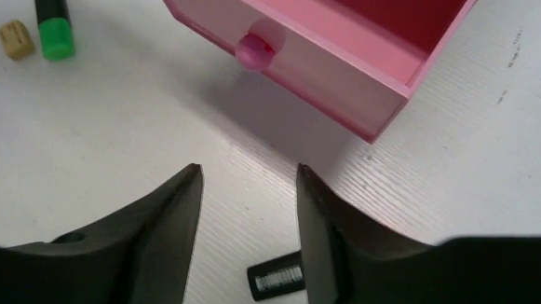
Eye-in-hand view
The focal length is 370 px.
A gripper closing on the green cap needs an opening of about 0.027 m.
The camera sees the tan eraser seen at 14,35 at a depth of 0.333 m.
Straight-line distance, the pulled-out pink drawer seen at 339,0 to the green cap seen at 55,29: 0.255 m.
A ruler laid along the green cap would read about 0.038 m.
